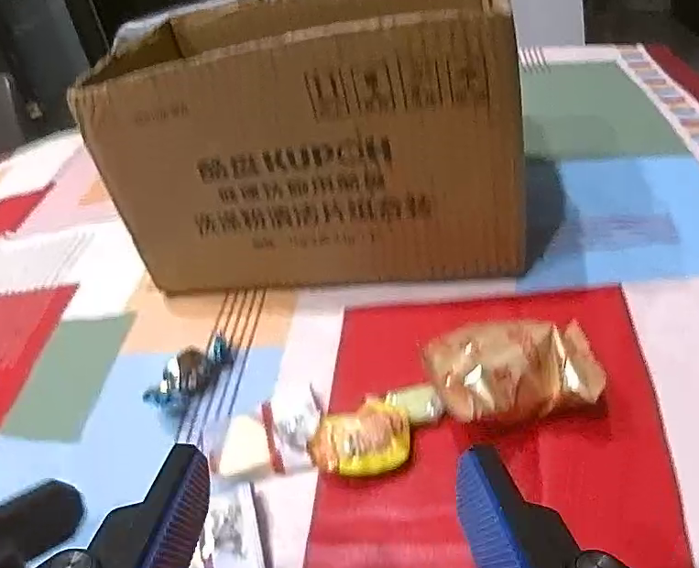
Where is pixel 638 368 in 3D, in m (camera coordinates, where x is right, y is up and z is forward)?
(0.139, -0.040, 0.245)

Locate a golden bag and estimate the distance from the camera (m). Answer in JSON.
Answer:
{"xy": [512, 373], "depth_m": 0.215}

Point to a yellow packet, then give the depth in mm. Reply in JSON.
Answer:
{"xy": [361, 437], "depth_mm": 232}

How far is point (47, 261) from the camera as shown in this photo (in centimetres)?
44.3

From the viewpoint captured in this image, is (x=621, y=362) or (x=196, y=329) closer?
(x=621, y=362)

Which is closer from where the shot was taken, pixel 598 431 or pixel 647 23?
pixel 598 431

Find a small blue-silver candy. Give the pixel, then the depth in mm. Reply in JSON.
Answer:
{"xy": [191, 373], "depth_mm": 284}

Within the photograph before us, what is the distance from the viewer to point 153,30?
1.156ft

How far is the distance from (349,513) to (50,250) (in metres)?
0.378

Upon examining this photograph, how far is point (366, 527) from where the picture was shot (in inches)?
8.53

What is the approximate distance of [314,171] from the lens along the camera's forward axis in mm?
278

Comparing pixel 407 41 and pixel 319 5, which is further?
pixel 319 5

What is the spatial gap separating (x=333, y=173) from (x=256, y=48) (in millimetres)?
74

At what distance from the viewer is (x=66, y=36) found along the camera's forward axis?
146.1 cm

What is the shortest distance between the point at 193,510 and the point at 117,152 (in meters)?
0.236

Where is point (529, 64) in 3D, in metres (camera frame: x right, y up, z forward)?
(0.190, 0.232, 0.545)

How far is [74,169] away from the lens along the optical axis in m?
0.595

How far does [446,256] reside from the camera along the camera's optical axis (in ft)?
0.988

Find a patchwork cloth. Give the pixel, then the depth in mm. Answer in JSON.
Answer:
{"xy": [672, 240], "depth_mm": 305}

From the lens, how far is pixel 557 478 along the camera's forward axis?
0.214 m

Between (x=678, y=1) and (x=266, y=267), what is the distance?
3413mm

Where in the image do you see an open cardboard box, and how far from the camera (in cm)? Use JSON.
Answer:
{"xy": [324, 148], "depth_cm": 26.8}
